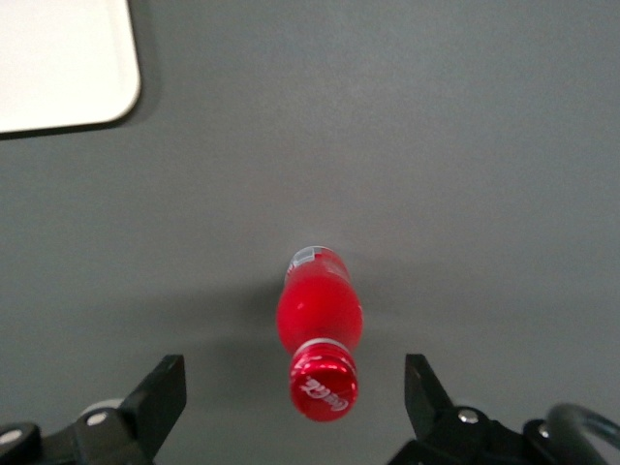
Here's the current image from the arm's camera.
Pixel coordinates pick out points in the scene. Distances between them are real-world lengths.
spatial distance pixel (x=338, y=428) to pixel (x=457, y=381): 12 centimetres.
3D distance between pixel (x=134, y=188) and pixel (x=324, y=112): 17 centimetres.
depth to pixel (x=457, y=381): 34 centimetres.
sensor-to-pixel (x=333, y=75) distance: 30 centimetres.
